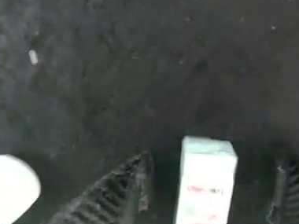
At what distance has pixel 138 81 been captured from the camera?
0.402 ft

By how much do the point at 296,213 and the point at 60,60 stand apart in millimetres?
89

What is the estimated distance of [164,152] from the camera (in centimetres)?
13.2

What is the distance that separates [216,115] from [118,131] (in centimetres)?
3.6

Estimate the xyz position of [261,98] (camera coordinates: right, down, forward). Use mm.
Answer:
(39, -5, 120)

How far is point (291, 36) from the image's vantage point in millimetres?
114

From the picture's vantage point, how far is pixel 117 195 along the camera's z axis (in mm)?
112

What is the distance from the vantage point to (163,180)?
0.449 ft

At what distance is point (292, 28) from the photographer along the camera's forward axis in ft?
0.371

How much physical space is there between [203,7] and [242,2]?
1.2 centimetres

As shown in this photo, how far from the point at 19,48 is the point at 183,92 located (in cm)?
5.7

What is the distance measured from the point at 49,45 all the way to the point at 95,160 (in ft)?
0.144

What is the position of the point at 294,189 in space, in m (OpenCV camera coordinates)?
(0.045, 0.024, 0.107)

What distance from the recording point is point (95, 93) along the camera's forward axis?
12.5 centimetres

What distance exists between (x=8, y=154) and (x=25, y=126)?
0.048ft

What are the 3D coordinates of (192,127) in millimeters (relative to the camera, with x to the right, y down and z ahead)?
(15, 6, 127)

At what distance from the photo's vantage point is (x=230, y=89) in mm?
120

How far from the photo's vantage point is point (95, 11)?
0.117m
